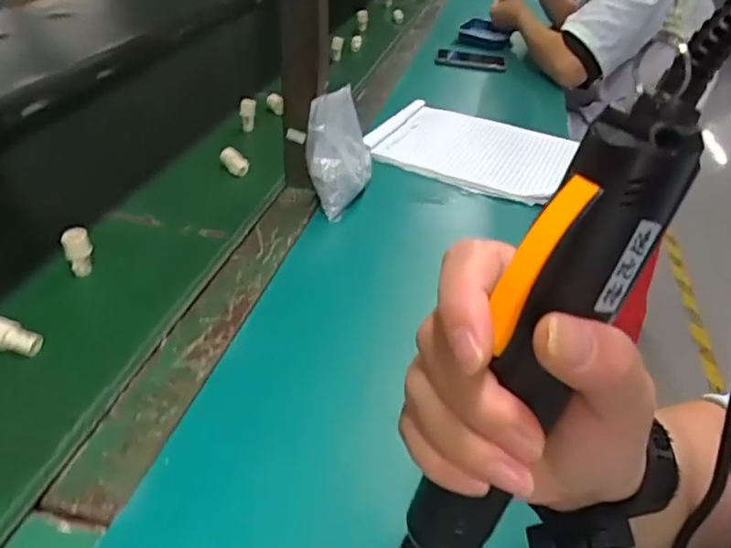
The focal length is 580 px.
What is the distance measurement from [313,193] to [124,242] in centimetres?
20.7

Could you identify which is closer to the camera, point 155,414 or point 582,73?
point 155,414

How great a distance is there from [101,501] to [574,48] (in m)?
1.054

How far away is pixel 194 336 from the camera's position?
497mm

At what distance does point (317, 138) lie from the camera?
2.064 feet

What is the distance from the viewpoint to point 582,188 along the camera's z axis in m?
0.161

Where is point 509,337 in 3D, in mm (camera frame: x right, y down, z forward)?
(44, 19, 174)

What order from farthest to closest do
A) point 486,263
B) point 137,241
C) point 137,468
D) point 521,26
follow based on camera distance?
point 521,26, point 137,241, point 137,468, point 486,263

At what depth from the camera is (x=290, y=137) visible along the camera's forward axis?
0.657 metres

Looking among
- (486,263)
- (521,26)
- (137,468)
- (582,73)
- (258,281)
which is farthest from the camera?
(521,26)

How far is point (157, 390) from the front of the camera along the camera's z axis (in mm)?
449

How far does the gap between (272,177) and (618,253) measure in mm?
778

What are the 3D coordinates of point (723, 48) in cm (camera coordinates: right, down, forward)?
(9.6, -6.1, 15.1)

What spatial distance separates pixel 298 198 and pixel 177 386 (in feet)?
0.955

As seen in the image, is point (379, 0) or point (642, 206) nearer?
point (642, 206)

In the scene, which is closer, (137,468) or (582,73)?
(137,468)

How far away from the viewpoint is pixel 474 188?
739mm

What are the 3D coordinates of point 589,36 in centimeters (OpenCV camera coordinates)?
(41.4, -43.9, 105.4)

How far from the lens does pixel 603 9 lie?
1.080 m

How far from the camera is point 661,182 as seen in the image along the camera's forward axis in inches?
6.07

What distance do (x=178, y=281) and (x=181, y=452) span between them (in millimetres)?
296

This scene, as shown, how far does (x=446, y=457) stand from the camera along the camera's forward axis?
0.637 feet

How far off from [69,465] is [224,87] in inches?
53.42
